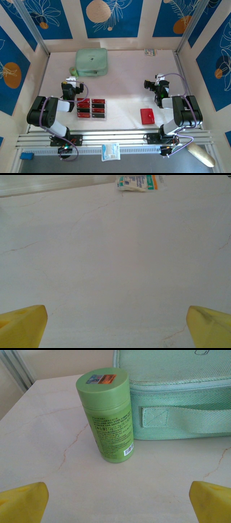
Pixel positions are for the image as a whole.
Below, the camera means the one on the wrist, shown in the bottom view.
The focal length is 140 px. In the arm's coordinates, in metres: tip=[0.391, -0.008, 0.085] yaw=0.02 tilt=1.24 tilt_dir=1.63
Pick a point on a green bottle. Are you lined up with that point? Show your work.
Green bottle: at (107, 415)
Going straight down, the gripper lands at: (126, 519)
Offset right in the image ≈ -0.009 m
Offset up in the image ≈ 0.067 m
Image right, in the arm's axes = (cos(yaw), sin(yaw)) = (cos(0.02), sin(0.02)) = (1.000, 0.020)
Image up, in the arm's axes = (-sin(yaw), cos(yaw)) = (-0.020, 1.000)
Move = offset right × image right + offset up × image up = -0.009 × (1.000, 0.020) + 0.067 × (-0.020, 1.000) = (-0.010, 0.067) m
New position = tip + move = (0.391, -0.008) + (-0.010, 0.067) = (0.381, 0.059) m
Distance to move = √((-0.010)² + 0.067²) = 0.068 m
Lined up (within 0.02 m)? 0.068 ≥ 0.02, so no
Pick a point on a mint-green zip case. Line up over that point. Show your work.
Mint-green zip case: at (180, 396)
Going straight down, the gripper lands at: (126, 519)
Offset right in the image ≈ 0.070 m
Offset up in the image ≈ 0.096 m
Image right, in the arm's axes = (cos(yaw), sin(yaw)) = (cos(0.02), sin(0.02)) = (1.000, 0.020)
Image up, in the arm's axes = (-sin(yaw), cos(yaw)) = (-0.020, 1.000)
Move = offset right × image right + offset up × image up = 0.070 × (1.000, 0.020) + 0.096 × (-0.020, 1.000) = (0.068, 0.097) m
New position = tip + move = (0.391, -0.008) + (0.068, 0.097) = (0.459, 0.089) m
Distance to move = √(0.068² + 0.097²) = 0.118 m
Already lined up (within 0.02 m)? 0.118 ≥ 0.02, so no
